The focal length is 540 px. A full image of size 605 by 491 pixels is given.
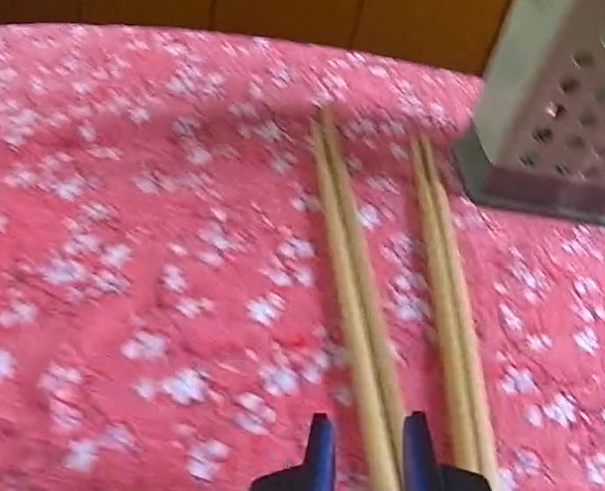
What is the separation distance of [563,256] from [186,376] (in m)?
0.181

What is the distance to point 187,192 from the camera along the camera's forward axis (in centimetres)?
23.3

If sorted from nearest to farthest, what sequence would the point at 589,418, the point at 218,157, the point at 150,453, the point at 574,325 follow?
the point at 150,453 < the point at 589,418 < the point at 574,325 < the point at 218,157

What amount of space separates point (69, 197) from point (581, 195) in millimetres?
250

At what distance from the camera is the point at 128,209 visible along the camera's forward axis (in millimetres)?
220

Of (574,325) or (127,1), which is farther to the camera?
(127,1)

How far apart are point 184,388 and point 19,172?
140mm

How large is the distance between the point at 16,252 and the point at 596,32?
0.821 ft

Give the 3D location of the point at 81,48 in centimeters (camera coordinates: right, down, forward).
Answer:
(-14.8, -13.2, 32.1)

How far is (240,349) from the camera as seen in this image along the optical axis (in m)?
0.180

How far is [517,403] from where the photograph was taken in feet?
0.583

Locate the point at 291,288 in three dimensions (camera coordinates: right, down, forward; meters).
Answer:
(-0.004, 0.016, 0.201)

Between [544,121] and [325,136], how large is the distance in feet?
0.358

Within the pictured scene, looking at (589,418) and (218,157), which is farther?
(218,157)

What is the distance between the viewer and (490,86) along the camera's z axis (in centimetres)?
25.5

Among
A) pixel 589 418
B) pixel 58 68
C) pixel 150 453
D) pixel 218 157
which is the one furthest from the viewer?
pixel 58 68

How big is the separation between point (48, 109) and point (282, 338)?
18.8 cm

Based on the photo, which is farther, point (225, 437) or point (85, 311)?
point (85, 311)

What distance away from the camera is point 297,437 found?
159 millimetres

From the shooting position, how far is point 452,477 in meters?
0.087

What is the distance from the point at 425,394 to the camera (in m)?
0.177

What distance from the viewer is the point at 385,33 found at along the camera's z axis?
1392 millimetres

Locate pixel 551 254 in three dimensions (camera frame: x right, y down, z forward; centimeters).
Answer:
(11.8, 0.3, 23.8)
